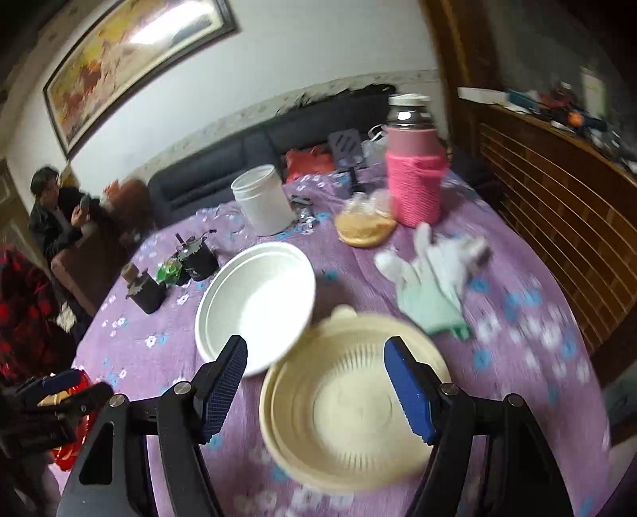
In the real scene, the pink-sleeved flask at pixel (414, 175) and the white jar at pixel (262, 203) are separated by 9 in, point to point.
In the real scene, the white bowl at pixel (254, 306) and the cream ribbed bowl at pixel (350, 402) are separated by 6 in, point to point.
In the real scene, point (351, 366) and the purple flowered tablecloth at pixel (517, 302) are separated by 8 in, point to point.
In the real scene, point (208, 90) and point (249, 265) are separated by 63 in, point to point.
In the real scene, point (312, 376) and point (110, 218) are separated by 67 in, point to point.
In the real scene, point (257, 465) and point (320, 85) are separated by 66 in, point to point.
